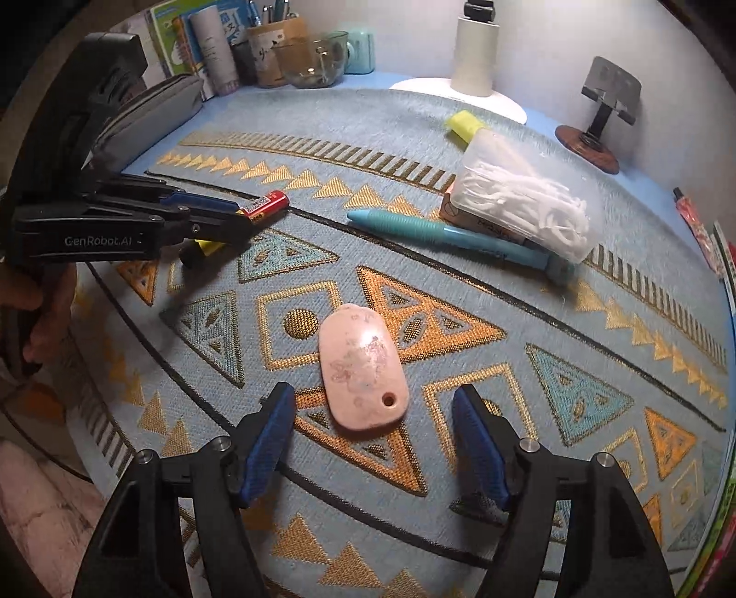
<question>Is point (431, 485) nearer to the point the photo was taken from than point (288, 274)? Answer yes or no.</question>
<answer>Yes.</answer>
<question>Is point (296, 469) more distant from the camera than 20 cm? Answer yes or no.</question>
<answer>No.</answer>
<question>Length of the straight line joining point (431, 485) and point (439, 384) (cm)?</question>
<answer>4.7</answer>
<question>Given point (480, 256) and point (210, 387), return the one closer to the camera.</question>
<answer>point (210, 387)</answer>
